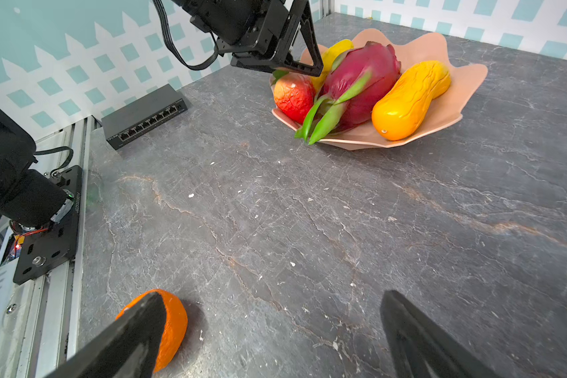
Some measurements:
If the photo is cropped starting at the upper edge, would the glossy round orange plastic fruit at pixel 174,332 be removed before the yellow fruit at pixel 399,110? Answer: No.
Swiping the dragon fruit at pixel 363,75 toward the gripper: right or left, from the camera's view? Answer: Left.
If someone wants the gripper to back off from the glossy round orange plastic fruit at pixel 174,332, which way, right or left, should they move it in the camera's view? Answer: Right.
If I want to set a napkin beside the glossy round orange plastic fruit at pixel 174,332 on the side facing the dragon fruit at pixel 363,75, which side of the glossy round orange plastic fruit at pixel 174,332 is that in the image, right or left? Answer: Right.
Measuring in pixels up from the bottom edge of the photo, is the yellow fruit at pixel 399,110 at a greater height than the glossy round orange plastic fruit at pixel 174,332? Answer: Yes.
